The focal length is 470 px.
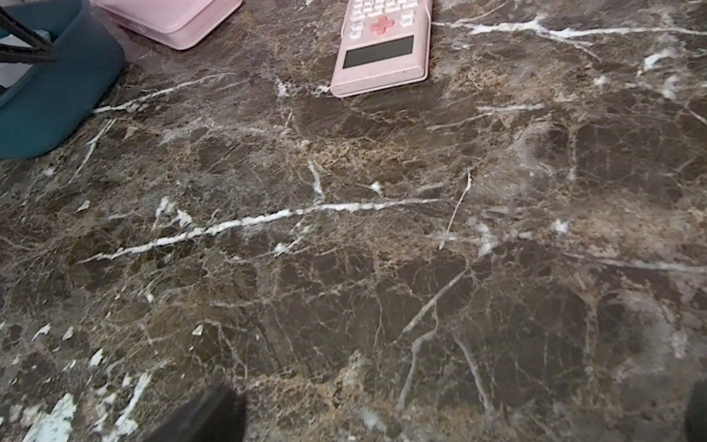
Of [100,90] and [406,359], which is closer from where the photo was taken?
[406,359]

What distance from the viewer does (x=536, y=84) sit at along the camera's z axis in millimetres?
299

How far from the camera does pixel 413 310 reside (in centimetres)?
26.3

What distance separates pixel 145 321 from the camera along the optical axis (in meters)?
0.349

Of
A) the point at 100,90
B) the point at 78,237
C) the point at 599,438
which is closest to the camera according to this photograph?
the point at 599,438

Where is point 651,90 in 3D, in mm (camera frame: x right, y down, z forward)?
(188, -75, 255)

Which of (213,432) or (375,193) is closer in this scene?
(213,432)

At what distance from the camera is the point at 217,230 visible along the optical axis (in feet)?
1.189

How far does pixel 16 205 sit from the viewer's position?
19.40 inches

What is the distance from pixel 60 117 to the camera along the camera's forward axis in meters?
0.513

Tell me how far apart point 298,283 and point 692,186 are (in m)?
0.235

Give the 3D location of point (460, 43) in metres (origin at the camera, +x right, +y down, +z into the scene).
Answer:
(0.086, -0.133, 0.353)

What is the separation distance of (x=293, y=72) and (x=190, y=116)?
10.2 cm

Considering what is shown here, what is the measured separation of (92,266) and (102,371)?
0.292 feet

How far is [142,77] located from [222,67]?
0.103 metres

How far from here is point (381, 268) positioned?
11.25 inches

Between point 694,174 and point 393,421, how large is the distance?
19.8 centimetres

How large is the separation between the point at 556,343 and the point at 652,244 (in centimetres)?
6.9

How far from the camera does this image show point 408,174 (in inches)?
12.25

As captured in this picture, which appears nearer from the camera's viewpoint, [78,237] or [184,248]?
[184,248]

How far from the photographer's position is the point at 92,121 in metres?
0.525

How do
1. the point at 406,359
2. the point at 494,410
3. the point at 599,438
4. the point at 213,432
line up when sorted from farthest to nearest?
the point at 406,359
the point at 494,410
the point at 599,438
the point at 213,432

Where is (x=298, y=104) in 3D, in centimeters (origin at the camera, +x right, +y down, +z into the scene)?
(-4.3, -9.2, 40.0)
